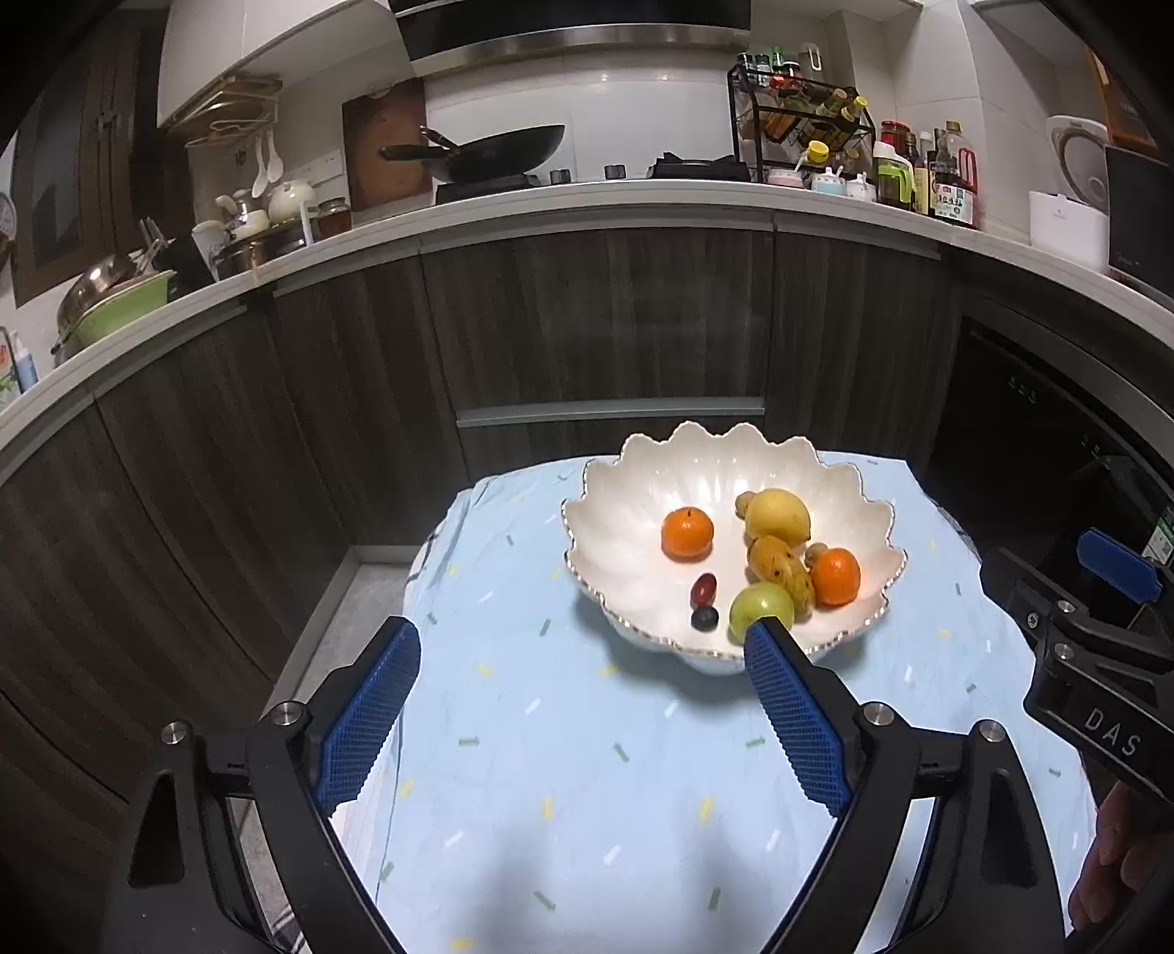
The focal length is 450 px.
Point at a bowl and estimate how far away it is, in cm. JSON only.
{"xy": [639, 478], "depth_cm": 43.6}
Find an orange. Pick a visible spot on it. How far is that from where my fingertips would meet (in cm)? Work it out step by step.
Where the fingertips would meet: pixel (581, 616), depth ≈ 13.1 cm
Orange: pixel (688, 534), depth ≈ 37.6 cm
Ahead = object depth - fingertip depth = 37.6 - 13.1 = 24.5 cm
Right of the fingertips ≈ 9.1 cm
Down from the fingertips ≈ -0.5 cm
Total distance = sqrt(ahead^2 + right^2 + down^2) = sqrt(24.5^2 + 9.1^2 + (-0.5)^2) = 26.1 cm
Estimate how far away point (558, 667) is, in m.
0.317
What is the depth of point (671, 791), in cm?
23.3
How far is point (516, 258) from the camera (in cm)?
64.8
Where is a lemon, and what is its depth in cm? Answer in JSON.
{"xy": [778, 514], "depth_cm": 35.6}
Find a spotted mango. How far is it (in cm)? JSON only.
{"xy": [780, 573], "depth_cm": 31.2}
